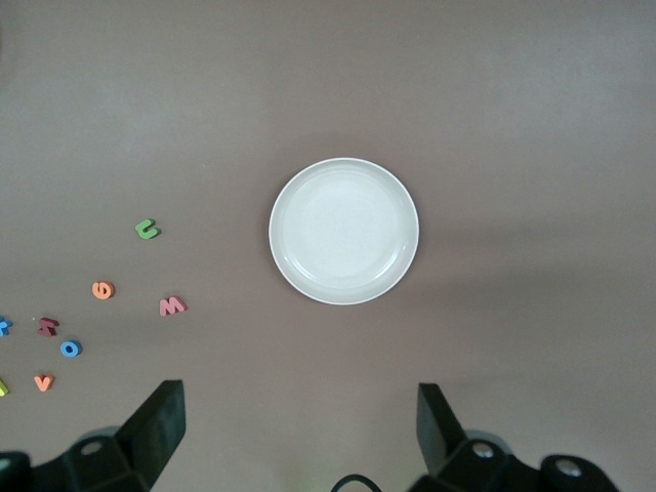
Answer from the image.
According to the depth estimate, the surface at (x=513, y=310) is 57.1 centimetres from the camera.
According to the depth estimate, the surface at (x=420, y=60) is 50.1 centimetres from the camera.
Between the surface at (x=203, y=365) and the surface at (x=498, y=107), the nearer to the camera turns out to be the surface at (x=498, y=107).
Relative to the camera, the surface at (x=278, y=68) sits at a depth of 50.3 centimetres.
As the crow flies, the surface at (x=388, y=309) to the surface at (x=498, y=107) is 30.9 centimetres.
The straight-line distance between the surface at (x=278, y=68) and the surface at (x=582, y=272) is 50.3 centimetres.
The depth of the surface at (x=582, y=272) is 55.9 centimetres.
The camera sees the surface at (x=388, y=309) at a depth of 57.3 centimetres.
